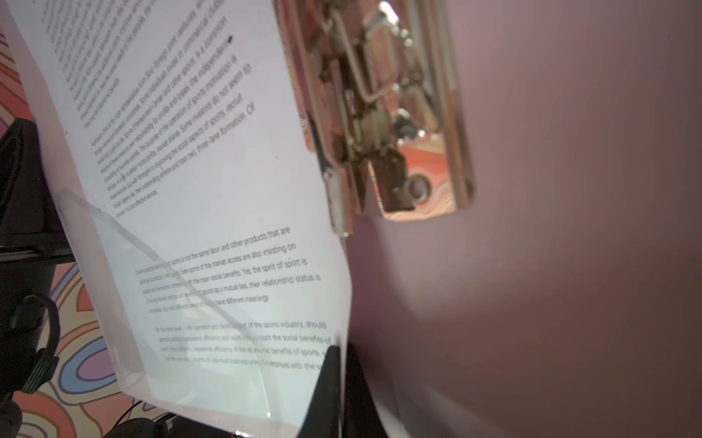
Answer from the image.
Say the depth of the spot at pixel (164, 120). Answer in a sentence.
Looking through the camera, the spot at pixel (164, 120) is about 10.8 cm away.

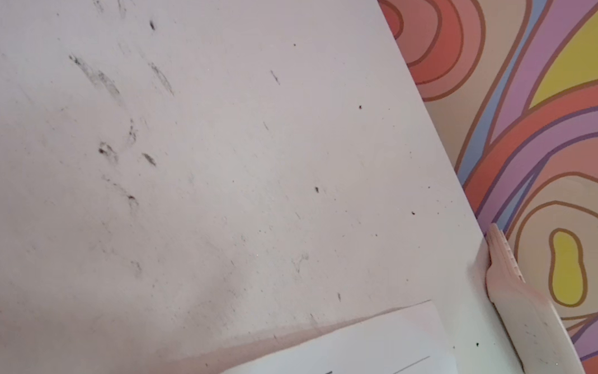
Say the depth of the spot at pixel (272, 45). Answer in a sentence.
Looking through the camera, the spot at pixel (272, 45) is about 21.6 cm away.

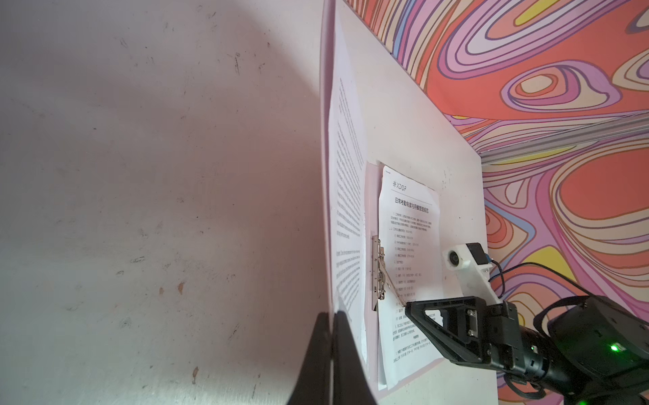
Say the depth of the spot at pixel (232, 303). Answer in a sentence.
Looking through the camera, the spot at pixel (232, 303) is about 19.9 cm away.

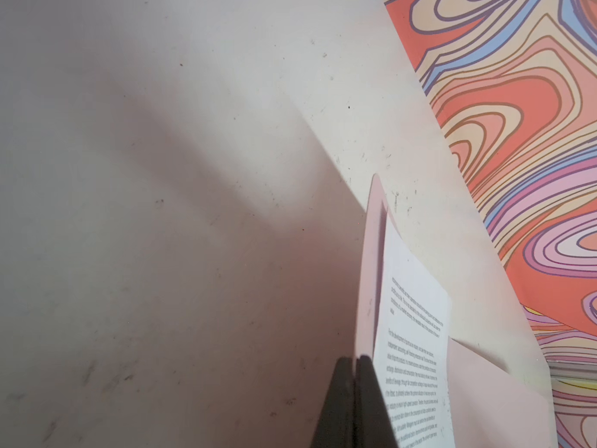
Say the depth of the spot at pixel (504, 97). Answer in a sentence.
Looking through the camera, the spot at pixel (504, 97) is about 37.5 cm away.

